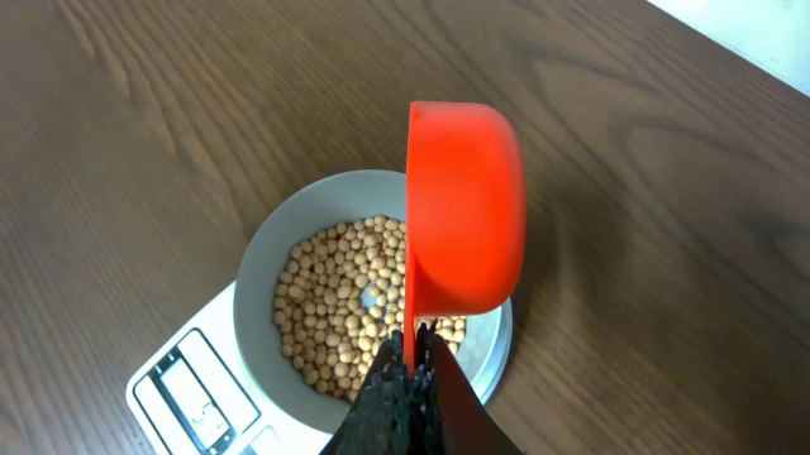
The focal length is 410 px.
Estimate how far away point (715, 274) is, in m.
0.252
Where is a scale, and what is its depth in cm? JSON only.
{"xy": [204, 410], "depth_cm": 23.3}
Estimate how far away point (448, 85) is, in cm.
31.1
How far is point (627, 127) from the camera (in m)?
0.289
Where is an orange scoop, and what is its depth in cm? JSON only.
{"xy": [465, 238], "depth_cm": 9.3}
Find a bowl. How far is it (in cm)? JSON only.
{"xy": [356, 195], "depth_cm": 21.1}
